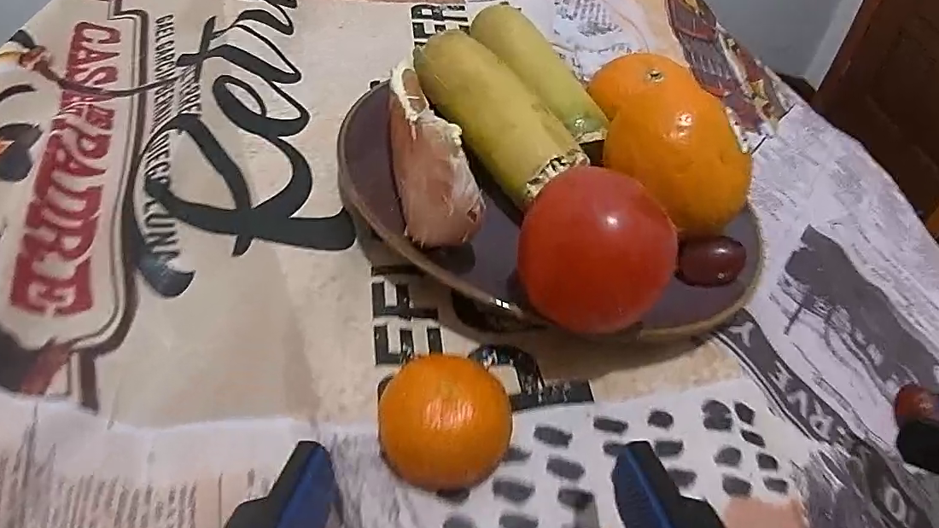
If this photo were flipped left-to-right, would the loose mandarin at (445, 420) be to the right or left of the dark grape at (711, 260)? right
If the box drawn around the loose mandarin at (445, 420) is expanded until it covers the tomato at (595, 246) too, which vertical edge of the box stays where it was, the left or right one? left
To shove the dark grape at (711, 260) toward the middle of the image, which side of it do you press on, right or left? right
